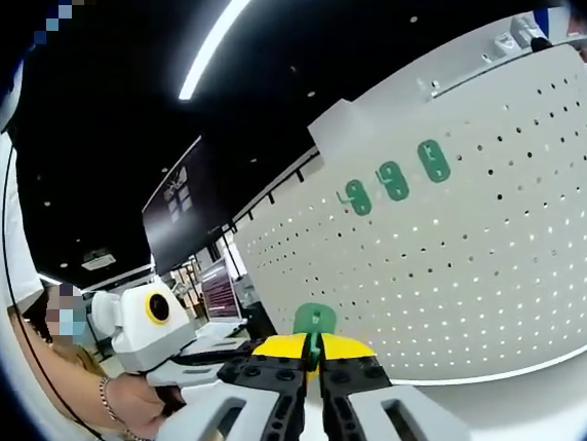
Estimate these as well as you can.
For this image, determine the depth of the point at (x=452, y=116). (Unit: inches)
Approximately 6 in
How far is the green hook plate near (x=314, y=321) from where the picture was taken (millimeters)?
Approximately 116 mm
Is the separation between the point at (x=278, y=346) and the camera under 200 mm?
Yes
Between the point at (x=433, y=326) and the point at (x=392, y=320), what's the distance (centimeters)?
Approximately 6 cm
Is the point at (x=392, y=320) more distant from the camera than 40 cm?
No
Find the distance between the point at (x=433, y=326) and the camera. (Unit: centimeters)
Approximately 21 cm
